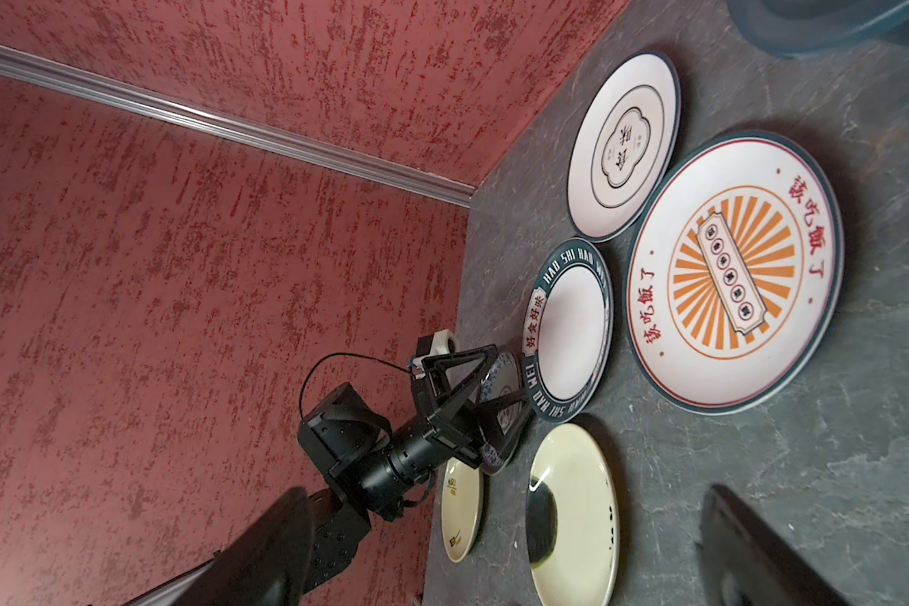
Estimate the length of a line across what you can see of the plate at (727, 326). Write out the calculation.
True size ≈ 17.6 cm
Edges: (716, 413), (754, 131)
Size in the image = sqrt((754 - 716)^2 + (413 - 131)^2) = 285 px
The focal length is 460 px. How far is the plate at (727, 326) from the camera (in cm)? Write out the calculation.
Distance = focal length * true size / size in the image = 460 * 17.6 / 285 = 28.4 cm
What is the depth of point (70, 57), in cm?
77.2
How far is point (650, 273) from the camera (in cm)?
38.9
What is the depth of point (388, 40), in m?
0.669
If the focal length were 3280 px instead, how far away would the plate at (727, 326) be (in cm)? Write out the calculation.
Distance = focal length * true size / size in the image = 3280 * 17.6 / 285 = 202.6 cm
